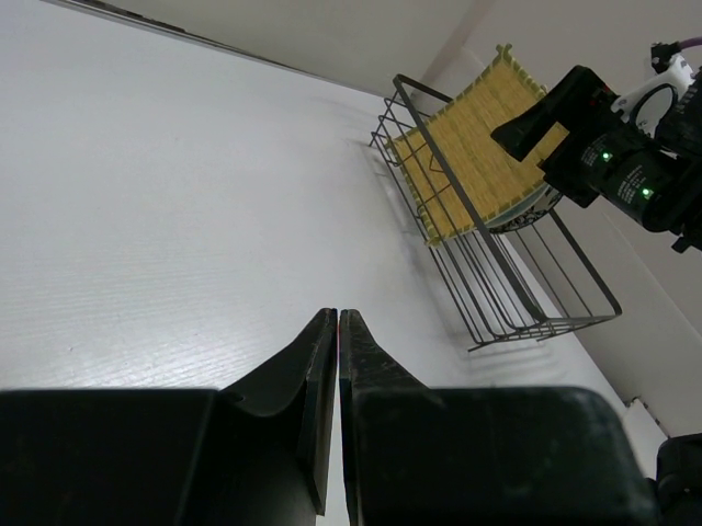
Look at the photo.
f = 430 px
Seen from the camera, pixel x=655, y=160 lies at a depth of 0.352 meters.
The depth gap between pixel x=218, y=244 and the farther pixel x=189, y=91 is 0.103 meters.
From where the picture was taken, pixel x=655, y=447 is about 0.663 meters away.
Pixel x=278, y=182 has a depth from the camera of 0.494 meters.
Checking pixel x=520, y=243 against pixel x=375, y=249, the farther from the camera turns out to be pixel x=520, y=243.
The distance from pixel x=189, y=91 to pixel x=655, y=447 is 0.838 meters.
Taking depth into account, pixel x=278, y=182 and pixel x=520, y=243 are 0.527 meters apart.
